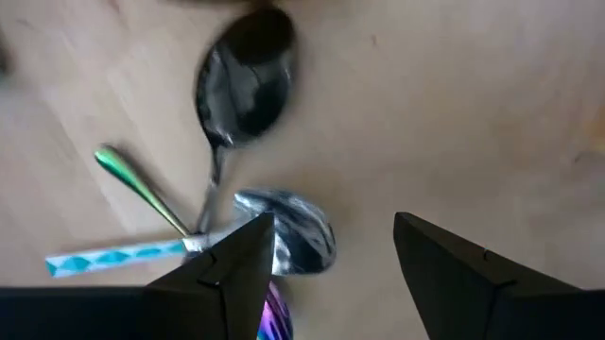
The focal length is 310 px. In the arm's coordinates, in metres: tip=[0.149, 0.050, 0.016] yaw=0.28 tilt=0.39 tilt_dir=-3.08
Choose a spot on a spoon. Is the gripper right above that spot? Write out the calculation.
Spoon: pixel (247, 70)
Where the gripper would land: (342, 211)
Error right in the image ≈ -0.033 m
Error up in the image ≈ 0.053 m
Image right, in the arm's axes = (cos(yaw), sin(yaw)) = (cos(0.28), sin(0.28)) = (0.961, 0.276)
Image up, in the arm's axes = (-sin(yaw), cos(yaw)) = (-0.276, 0.961)
Move = error right · image right + error up · image up = -0.033 · (0.961, 0.276) + 0.053 · (-0.276, 0.961) = (-0.046, 0.042) m
Goal = tip + move = (0.149, 0.050) + (-0.046, 0.042) = (0.103, 0.092) m
Distance to move = √((-0.046)² + 0.042²) = 0.062 m
Lined up (within 0.02 m)? 0.062 ≥ 0.02, so no
